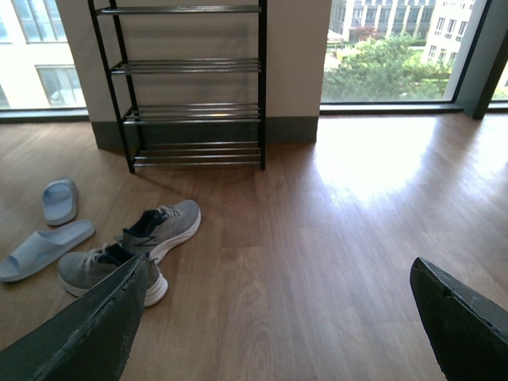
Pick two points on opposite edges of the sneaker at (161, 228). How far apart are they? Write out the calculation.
Physical size ≈ 11.2 cm
Edges: (147, 210), (175, 245)
Size in the image = √((175 - 147)² + (245 - 210)²) = 45 px
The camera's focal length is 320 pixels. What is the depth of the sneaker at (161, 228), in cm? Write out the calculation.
Depth = focal length · physical size / size in the image = 320 · 11.2 / 45 = 79.6 cm
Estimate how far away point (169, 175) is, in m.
1.098
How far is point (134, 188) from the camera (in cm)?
102.8
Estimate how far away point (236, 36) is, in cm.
107.9
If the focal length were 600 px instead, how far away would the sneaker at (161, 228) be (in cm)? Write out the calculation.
Depth = focal length · physical size / size in the image = 600 · 11.2 / 45 = 149.3 cm
